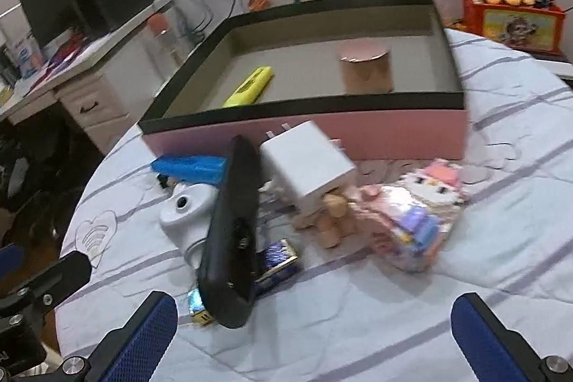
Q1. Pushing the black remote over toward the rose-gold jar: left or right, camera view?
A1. Right

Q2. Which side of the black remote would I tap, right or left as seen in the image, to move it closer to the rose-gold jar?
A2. Left

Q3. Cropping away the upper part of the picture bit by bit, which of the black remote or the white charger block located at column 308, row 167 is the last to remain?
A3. The black remote

